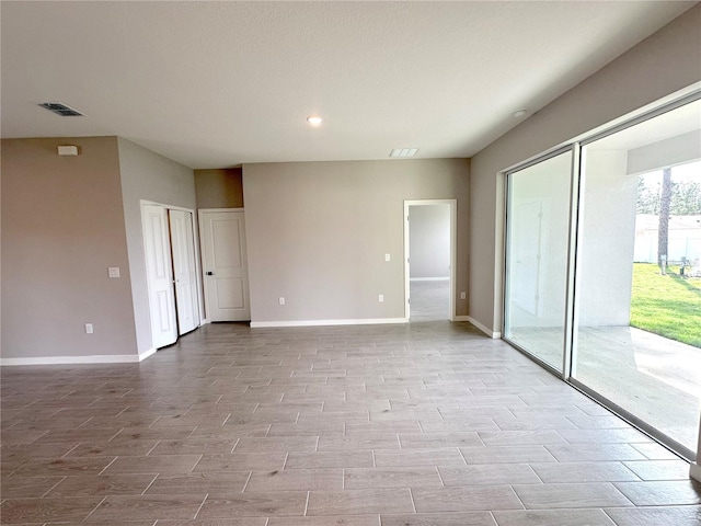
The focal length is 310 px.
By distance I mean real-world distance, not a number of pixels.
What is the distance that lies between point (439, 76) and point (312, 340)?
11.8ft

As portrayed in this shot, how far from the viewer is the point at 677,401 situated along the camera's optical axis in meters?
2.54

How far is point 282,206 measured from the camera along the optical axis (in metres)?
5.16

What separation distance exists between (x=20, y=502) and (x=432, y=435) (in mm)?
2566

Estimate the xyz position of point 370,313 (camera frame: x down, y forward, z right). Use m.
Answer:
(0.89, 5.37, 0.35)

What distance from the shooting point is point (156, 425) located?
2.50 metres

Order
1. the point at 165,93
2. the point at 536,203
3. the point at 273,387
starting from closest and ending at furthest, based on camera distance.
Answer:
1. the point at 165,93
2. the point at 273,387
3. the point at 536,203

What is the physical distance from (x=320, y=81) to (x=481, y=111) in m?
1.75

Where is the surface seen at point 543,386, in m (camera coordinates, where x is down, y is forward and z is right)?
(1.20, 2.99, 1.88)

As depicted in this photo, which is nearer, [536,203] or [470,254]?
[536,203]

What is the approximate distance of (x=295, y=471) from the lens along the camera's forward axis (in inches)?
77.0

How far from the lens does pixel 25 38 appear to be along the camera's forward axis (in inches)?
74.2

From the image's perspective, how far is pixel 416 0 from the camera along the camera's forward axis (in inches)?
65.1

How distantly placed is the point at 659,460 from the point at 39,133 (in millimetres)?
6370

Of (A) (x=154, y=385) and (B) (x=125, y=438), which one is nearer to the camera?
(B) (x=125, y=438)

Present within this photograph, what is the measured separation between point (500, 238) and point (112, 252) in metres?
5.08

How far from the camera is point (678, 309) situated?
2490 millimetres

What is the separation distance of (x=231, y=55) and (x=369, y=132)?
1936 mm

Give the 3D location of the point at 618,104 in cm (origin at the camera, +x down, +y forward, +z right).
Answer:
(-117, 227, 198)

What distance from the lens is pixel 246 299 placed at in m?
5.73

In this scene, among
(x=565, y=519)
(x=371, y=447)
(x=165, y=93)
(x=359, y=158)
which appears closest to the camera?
(x=565, y=519)

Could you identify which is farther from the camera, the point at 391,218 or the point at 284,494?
the point at 391,218

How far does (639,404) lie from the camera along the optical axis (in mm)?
2553
